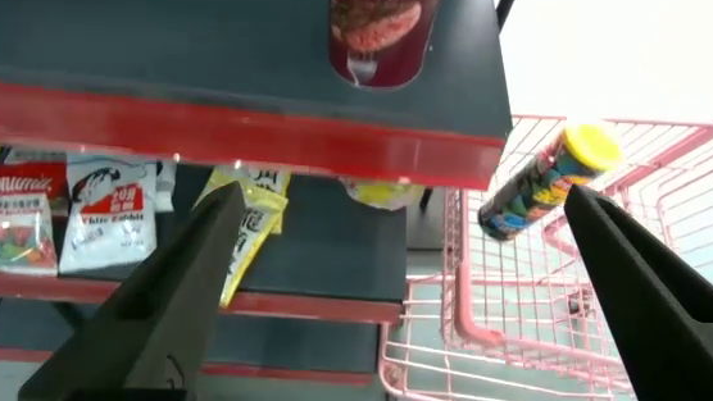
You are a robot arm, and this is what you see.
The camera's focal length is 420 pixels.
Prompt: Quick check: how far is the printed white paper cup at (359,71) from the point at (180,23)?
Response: I don't see the printed white paper cup anywhere in the frame.

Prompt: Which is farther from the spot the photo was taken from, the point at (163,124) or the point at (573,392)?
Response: The point at (573,392)

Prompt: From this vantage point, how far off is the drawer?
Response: I'd need a view that shows the drawer, and this one doesn't.

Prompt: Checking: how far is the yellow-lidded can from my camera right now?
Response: 0.482m

